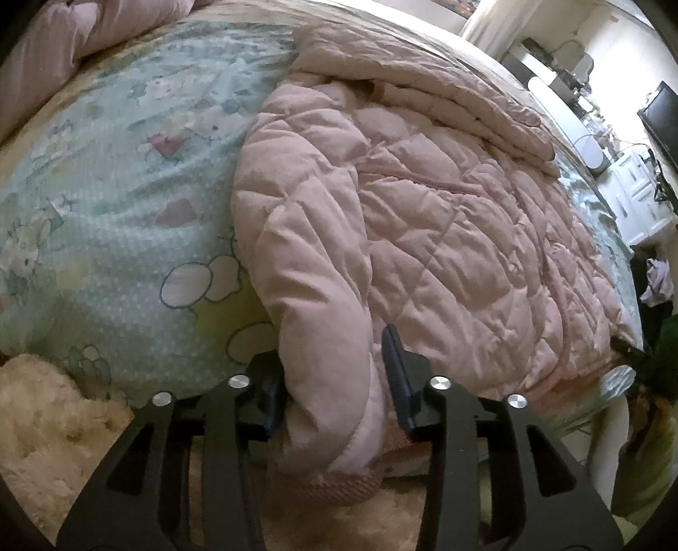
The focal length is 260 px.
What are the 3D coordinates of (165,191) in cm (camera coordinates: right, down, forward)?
(-13.4, -6.4, 16.4)

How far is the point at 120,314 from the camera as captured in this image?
0.391 feet

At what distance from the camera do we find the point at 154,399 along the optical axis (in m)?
0.061

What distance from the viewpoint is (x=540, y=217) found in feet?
0.836

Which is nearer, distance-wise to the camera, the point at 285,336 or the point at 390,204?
the point at 285,336

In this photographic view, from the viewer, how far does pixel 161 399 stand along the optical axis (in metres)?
0.062

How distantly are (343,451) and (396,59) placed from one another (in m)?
0.390

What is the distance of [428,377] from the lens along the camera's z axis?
8.2 cm

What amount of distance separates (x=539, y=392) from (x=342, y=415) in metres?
0.192

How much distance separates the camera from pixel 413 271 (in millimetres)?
155

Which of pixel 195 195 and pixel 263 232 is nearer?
pixel 263 232

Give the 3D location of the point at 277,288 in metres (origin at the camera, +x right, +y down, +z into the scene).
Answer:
(-0.025, 0.006, 0.106)

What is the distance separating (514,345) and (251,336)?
17.8 centimetres

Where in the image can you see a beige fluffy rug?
(45, 429)

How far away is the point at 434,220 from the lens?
17.1 cm

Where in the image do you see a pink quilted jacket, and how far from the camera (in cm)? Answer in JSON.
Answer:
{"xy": [426, 220], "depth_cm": 16.9}

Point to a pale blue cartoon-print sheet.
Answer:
(105, 202)

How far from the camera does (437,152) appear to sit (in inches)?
9.03

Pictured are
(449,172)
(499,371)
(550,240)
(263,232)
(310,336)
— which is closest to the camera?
(310,336)

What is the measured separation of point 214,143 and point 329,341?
8.11 inches
